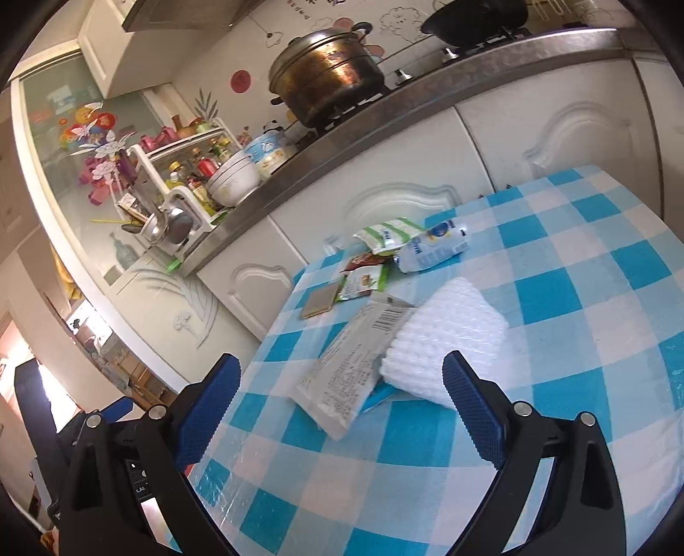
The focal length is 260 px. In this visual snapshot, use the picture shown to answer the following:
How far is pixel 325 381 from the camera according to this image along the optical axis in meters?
0.221

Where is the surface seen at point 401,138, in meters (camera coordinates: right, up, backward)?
(0.089, 0.224, -0.360)

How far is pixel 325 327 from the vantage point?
1.141 ft

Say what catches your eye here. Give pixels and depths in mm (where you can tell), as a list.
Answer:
- crushed can (432,248): 288 mm
- yellow-green bag (387,233): 341 mm
- green-white snack wrapper (364,282): 346 mm
- grey flat packet (354,364): 209 mm
- white foam net (449,337)

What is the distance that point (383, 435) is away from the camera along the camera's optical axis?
0.180m

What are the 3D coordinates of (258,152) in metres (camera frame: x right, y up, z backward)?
(-0.228, 0.348, -0.615)

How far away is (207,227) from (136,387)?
94.50 inches

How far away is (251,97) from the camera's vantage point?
0.816 m

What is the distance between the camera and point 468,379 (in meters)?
0.087

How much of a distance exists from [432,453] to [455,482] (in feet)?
0.097

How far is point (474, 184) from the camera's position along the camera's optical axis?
36.9 centimetres

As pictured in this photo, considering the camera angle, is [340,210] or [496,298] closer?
[496,298]

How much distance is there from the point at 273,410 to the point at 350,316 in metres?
0.152

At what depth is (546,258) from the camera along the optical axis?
0.677 feet

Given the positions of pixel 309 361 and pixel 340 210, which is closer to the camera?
pixel 309 361

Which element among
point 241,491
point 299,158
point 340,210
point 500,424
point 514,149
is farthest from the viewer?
point 340,210

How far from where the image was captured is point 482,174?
35.3cm

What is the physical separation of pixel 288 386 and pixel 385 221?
0.323 meters
